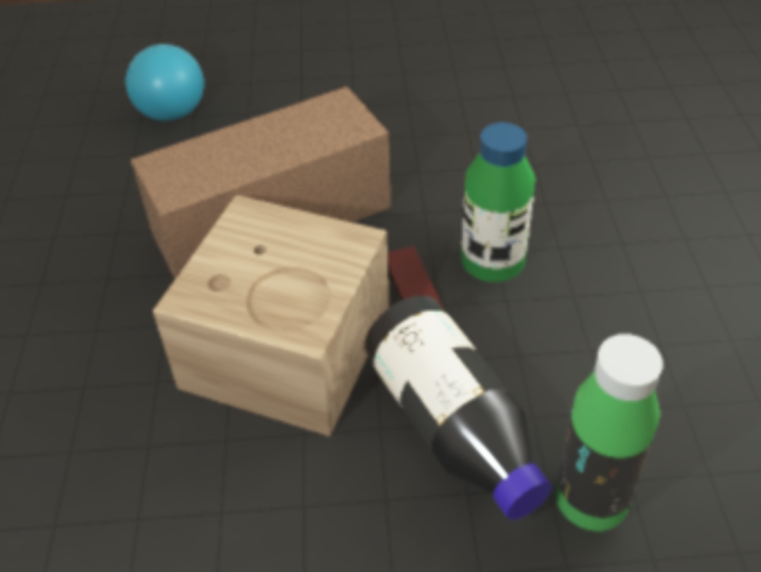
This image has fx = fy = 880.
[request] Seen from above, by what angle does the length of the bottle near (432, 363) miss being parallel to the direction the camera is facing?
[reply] 27 deg
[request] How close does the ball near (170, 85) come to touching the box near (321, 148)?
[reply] 4 inches
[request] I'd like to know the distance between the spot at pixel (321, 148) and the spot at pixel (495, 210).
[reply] 5 inches
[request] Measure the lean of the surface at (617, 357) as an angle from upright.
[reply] 90 deg
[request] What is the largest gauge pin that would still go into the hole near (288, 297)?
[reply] 2 inches
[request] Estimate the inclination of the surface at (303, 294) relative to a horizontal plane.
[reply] 0 deg
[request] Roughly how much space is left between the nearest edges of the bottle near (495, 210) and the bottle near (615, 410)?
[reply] 6 inches
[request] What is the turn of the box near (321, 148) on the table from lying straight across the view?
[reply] 28 deg
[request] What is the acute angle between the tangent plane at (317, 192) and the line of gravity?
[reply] 0 deg
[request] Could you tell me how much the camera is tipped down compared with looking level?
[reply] 48 deg
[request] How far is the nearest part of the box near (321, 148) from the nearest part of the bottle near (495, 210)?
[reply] 3 inches
